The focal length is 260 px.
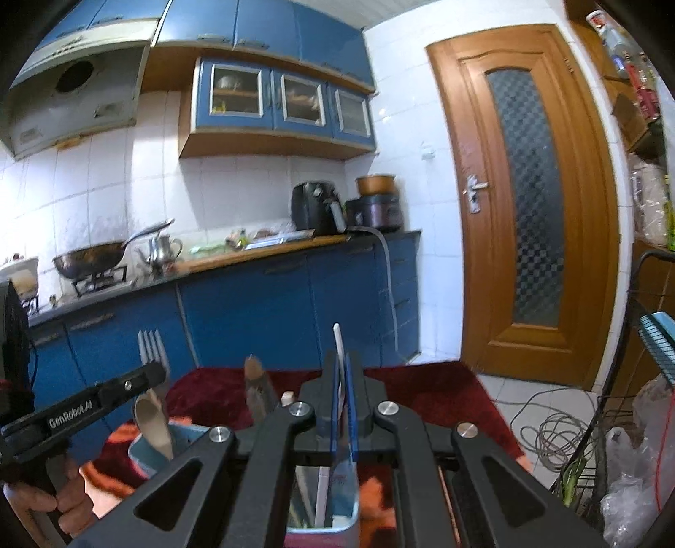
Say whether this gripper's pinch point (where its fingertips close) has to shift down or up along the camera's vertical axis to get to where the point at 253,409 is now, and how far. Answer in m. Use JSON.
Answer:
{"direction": "down", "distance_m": 0.046}

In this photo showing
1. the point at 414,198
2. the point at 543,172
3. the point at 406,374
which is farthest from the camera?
the point at 414,198

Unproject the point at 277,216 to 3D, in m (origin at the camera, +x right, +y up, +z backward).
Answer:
(-0.337, 0.418, -1.359)

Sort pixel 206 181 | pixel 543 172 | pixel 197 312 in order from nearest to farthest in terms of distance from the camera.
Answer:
1. pixel 197 312
2. pixel 543 172
3. pixel 206 181

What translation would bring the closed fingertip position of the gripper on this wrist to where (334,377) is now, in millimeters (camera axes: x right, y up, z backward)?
(-3, 3, 30)

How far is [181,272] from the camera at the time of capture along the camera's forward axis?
0.62m

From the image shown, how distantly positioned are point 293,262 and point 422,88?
4.129 feet

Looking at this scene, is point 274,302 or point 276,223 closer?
point 274,302

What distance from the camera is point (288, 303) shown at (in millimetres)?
888

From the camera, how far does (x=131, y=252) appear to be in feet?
2.77

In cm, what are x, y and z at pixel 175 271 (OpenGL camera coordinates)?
(-51.8, 6.6, -70.4)

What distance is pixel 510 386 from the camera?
1.07 m

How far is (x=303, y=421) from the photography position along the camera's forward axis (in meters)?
0.07

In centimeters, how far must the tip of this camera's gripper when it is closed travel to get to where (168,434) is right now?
19.4

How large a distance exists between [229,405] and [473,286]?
1.19 m

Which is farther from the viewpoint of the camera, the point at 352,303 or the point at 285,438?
the point at 352,303

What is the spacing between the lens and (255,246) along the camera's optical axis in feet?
3.19

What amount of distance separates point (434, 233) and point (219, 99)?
1269 mm

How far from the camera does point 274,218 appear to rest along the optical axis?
135.2 centimetres

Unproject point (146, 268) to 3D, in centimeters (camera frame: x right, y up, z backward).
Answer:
(-84.6, 10.5, -90.6)

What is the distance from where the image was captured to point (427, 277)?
145.3 centimetres

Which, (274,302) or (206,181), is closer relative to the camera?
(274,302)

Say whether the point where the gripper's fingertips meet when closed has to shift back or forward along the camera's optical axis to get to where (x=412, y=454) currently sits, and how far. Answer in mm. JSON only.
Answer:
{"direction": "back", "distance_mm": 73}

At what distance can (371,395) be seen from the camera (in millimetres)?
90

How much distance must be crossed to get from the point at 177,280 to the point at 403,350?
4.069ft

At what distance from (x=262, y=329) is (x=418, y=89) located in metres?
1.50

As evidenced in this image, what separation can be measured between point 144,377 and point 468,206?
1.30m
